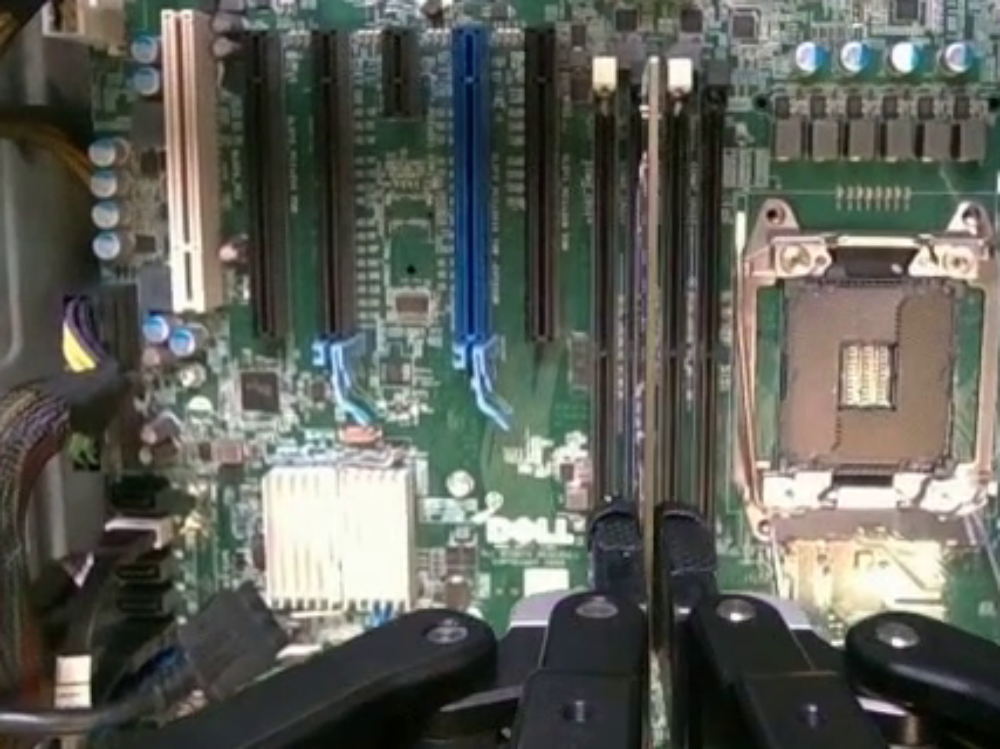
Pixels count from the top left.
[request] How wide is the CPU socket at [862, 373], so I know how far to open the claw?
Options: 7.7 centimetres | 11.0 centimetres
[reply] 7.7 centimetres
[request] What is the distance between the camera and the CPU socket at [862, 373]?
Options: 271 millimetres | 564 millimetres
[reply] 271 millimetres
